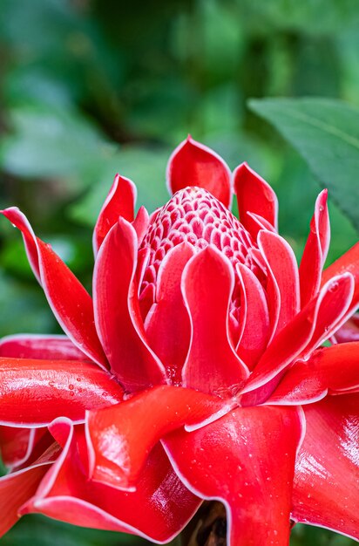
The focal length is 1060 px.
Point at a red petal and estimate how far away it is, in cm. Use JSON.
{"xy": [111, 503], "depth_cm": 35.1}
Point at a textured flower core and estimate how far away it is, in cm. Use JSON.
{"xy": [197, 232], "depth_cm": 40.1}
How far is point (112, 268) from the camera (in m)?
0.389
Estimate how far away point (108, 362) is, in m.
0.400
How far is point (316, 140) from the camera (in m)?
0.494
